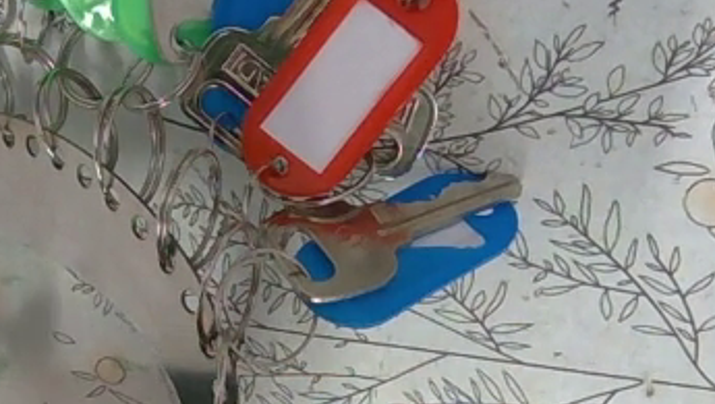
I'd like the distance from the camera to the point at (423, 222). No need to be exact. ~7 inches
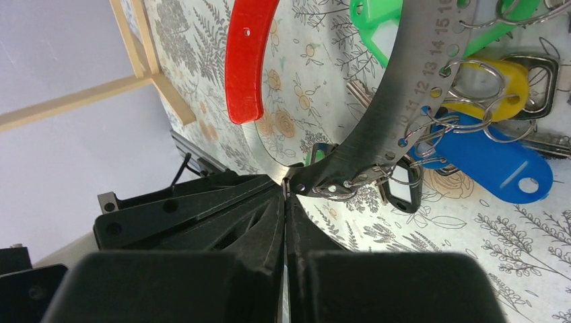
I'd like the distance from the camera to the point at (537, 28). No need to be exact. ~4 inches
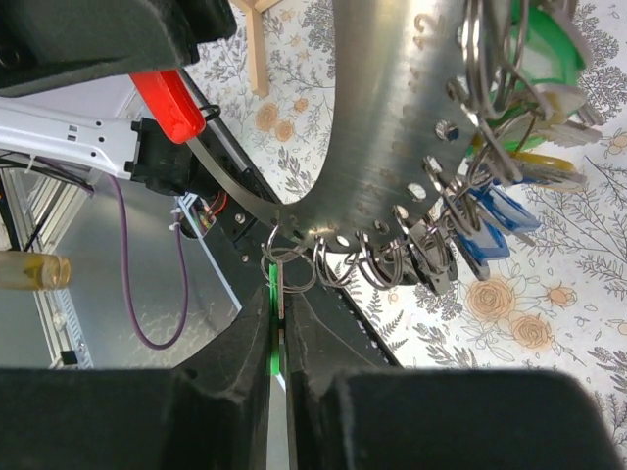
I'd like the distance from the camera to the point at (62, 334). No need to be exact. ~31 inches
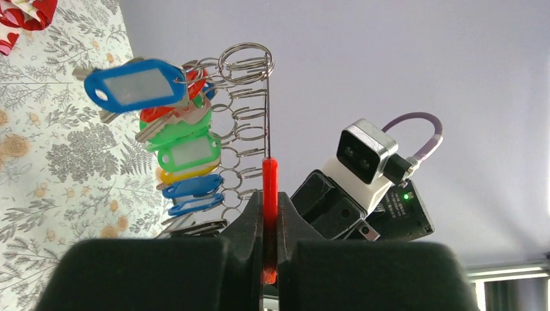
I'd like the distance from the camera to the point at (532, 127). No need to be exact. ~26 inches
